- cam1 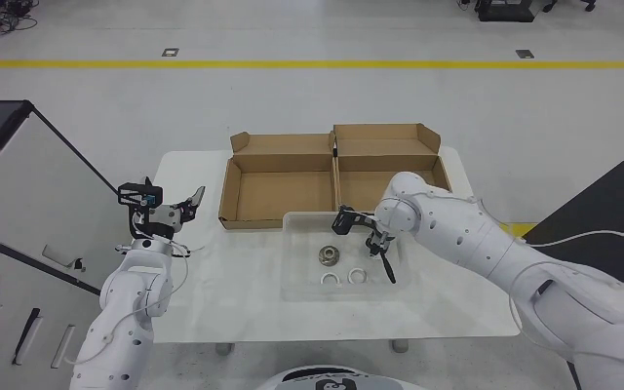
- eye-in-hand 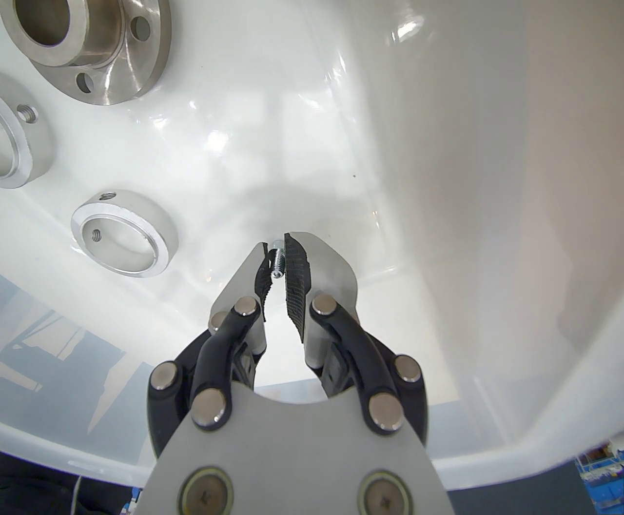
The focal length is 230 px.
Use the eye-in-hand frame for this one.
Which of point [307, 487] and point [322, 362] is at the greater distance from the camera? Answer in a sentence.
Comparing point [322, 362] and point [307, 487], the more distant object is point [322, 362].
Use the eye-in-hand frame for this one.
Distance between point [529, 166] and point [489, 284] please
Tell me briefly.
Point [529, 166] and point [489, 284] are 8.0 centimetres apart.
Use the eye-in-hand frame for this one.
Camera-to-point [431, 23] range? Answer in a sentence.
Relative to the camera, point [431, 23] sits at a depth of 7.0 centimetres.
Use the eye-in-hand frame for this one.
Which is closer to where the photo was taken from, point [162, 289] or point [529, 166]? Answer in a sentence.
Of point [162, 289] and point [529, 166], nearest the camera position is point [529, 166].
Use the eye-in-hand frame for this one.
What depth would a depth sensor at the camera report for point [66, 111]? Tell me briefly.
The photo places point [66, 111] at a depth of 9.2 centimetres.
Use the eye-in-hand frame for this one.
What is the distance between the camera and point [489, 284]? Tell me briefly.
Point [489, 284] lies at roughly 14.7 centimetres from the camera.
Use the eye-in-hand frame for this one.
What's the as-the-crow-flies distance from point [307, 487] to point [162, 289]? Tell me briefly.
Between point [307, 487] and point [162, 289], the distance is 15.5 centimetres.
